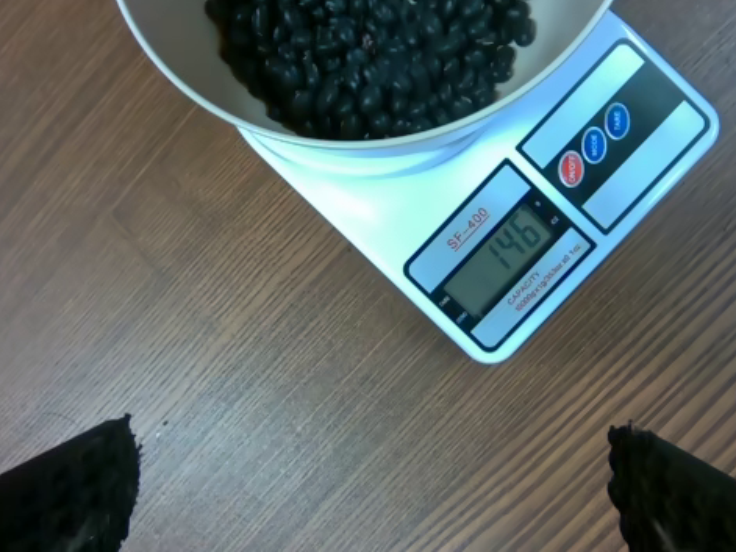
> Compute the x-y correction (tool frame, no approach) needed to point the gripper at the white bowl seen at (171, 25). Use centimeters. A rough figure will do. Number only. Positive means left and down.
8, -7
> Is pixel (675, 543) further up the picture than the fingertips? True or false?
false
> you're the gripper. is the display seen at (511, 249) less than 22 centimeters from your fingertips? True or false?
true
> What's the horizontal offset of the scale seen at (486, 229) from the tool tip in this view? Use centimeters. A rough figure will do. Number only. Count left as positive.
-4
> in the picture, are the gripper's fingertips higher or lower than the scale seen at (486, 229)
lower
